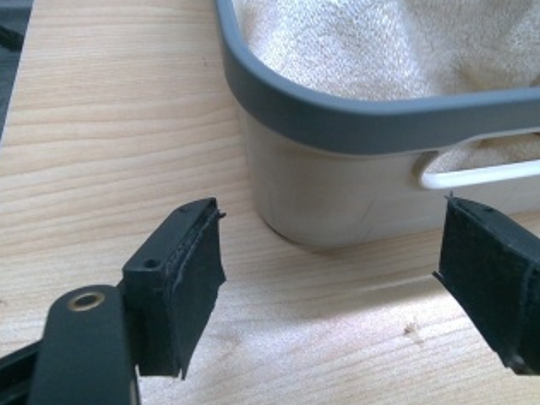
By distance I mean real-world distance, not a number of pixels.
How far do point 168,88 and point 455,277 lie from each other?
7.35 inches

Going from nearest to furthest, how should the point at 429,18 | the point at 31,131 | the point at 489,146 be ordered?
1. the point at 429,18
2. the point at 489,146
3. the point at 31,131

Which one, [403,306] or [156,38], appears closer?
[403,306]

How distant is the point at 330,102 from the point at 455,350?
11.7cm

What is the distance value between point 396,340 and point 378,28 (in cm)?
11.6

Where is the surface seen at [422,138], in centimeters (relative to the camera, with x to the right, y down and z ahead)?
(4.0, -1.7, 9.5)

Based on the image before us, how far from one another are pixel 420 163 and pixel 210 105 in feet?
0.450

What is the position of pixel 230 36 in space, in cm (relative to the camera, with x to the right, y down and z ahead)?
(-1.0, -4.3, 9.7)

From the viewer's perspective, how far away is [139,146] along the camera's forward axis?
19.6 cm

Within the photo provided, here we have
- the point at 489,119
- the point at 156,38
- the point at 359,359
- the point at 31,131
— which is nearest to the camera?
the point at 489,119

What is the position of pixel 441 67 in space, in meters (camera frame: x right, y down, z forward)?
(0.066, -0.052, 0.138)

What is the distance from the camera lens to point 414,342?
145 mm

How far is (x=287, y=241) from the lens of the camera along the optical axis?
0.168m

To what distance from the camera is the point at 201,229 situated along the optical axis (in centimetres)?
8.9

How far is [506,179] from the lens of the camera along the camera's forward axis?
0.127m

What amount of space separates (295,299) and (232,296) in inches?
1.03

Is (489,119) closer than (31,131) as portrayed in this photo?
Yes

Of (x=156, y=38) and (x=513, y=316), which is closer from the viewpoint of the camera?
(x=513, y=316)

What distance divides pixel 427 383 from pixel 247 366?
0.225 feet

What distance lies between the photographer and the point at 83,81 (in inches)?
8.67

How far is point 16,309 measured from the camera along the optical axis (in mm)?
149

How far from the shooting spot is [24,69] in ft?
0.733

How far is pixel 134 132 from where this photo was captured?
20.1cm
